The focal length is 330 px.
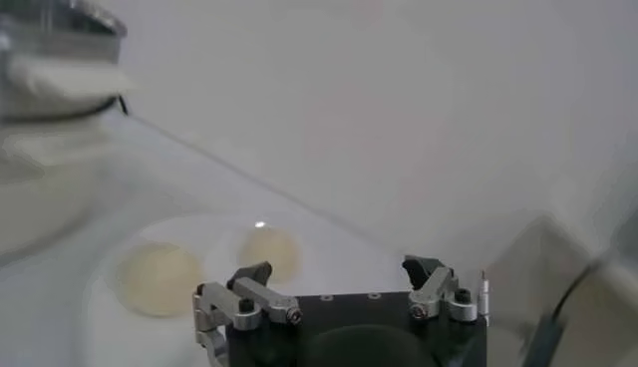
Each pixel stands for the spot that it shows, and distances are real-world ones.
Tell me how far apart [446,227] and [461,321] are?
532 mm

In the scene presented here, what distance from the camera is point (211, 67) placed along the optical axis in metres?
0.62

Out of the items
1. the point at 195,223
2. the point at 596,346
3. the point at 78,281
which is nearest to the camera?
the point at 78,281

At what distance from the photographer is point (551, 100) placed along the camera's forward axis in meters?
0.54

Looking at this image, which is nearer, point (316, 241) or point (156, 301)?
point (156, 301)

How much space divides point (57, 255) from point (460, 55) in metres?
0.61

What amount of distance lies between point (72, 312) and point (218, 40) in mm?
484

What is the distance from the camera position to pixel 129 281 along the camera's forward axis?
0.32 m

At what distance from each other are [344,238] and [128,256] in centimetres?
38.8

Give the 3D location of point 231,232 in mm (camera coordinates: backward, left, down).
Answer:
(-488, 134, 67)

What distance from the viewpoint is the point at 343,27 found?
55.1 cm

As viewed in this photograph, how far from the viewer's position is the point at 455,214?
0.64 m

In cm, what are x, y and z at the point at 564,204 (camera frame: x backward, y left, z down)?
(-59.2, -43.8, 3.2)

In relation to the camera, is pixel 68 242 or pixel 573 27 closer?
pixel 68 242

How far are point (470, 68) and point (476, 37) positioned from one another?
4.6 cm

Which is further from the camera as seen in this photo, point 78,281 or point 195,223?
point 195,223

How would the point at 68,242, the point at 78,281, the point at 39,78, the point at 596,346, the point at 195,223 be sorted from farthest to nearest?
the point at 596,346 → the point at 195,223 → the point at 68,242 → the point at 78,281 → the point at 39,78

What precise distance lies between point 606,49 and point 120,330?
72.3 cm

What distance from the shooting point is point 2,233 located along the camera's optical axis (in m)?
0.29

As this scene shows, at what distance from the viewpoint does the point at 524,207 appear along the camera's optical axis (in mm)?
608

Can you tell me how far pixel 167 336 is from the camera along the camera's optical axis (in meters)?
0.30

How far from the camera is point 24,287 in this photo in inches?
11.68

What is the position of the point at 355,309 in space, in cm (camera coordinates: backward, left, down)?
(-15.5, -1.5, 5.8)
